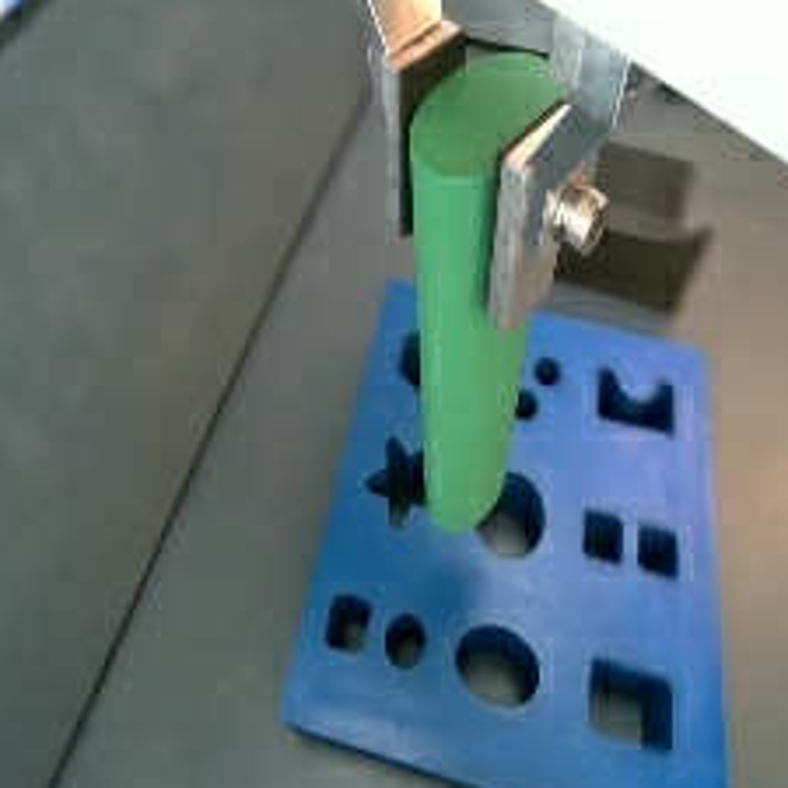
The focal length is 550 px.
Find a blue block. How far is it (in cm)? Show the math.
Location: (586, 663)
Edges: (332, 513), (715, 598)
Size in pixels = sqrt((715 - 332)**2 + (598 - 513)**2) = 392 px
True size ~ 22.5 cm
Distance = focal length * true size / size in pixels = 550 * 22.5 / 392 = 31.6 cm
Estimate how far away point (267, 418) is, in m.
0.416
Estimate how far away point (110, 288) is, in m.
0.369
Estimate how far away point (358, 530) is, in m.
0.327
